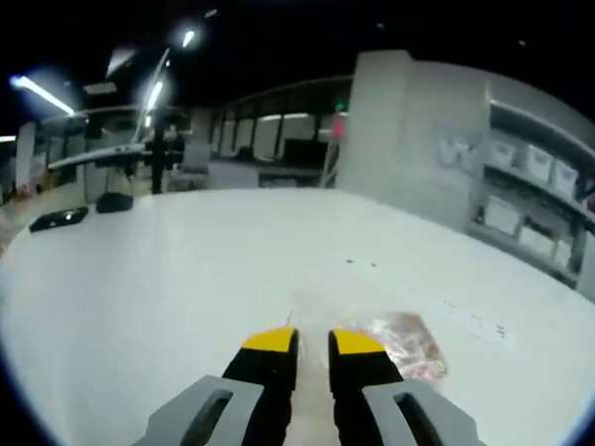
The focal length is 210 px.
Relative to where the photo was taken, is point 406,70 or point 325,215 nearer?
point 325,215

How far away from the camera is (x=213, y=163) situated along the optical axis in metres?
2.43

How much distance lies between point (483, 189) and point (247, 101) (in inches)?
195.51

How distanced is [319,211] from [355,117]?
2261 millimetres

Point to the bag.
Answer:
[398, 343]

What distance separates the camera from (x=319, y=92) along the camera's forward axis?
3.27 metres

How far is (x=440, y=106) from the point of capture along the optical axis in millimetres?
1752

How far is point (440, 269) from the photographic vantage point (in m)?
0.29

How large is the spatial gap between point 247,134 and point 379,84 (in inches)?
130.32

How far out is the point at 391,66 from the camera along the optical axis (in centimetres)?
188.3

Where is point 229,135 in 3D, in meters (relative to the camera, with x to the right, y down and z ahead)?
(-1.742, -2.222, 4.870)

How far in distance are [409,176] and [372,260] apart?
3.091 feet

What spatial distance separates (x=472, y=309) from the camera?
0.19 m

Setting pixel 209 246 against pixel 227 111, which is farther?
pixel 227 111

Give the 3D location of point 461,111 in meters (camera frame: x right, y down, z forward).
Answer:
(1.815, -1.305, 1.596)

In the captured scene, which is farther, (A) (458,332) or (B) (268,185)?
(B) (268,185)

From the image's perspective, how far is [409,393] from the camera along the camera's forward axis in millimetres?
44

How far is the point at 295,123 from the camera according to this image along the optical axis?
3.72m
